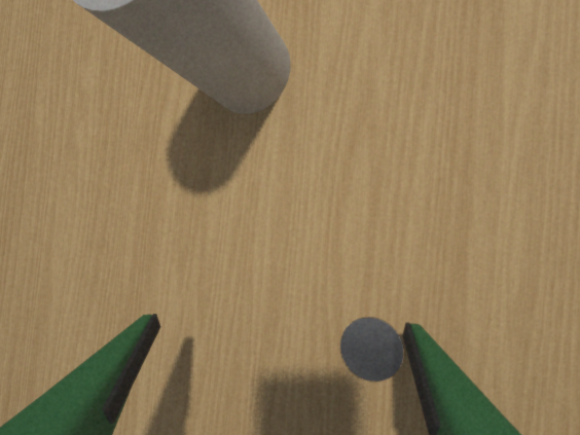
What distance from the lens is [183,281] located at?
163 millimetres

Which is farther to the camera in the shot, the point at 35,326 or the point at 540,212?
the point at 35,326

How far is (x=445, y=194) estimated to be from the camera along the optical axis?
0.414 feet

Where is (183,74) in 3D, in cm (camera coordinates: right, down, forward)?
(-3.8, -5.1, 11.9)

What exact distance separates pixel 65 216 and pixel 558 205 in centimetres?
23.4

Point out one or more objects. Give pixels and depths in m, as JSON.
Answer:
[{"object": "coin", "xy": [371, 349], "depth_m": 0.131}, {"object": "cylinder", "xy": [190, 26], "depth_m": 0.094}]

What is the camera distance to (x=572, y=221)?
11.3cm

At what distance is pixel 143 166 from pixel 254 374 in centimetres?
11.7

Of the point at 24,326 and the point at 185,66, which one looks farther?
the point at 24,326

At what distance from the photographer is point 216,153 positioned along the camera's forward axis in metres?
0.160

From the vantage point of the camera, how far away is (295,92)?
148 millimetres

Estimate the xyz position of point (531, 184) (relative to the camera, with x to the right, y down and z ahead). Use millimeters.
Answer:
(87, -12, 117)

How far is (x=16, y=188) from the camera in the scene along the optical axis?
0.204 m

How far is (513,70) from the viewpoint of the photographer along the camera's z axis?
0.120 meters

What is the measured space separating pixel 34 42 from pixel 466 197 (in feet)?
0.843

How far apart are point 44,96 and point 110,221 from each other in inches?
3.62

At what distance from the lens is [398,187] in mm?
132

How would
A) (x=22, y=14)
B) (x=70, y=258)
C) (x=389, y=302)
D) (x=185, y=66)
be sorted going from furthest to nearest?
1. (x=22, y=14)
2. (x=70, y=258)
3. (x=389, y=302)
4. (x=185, y=66)
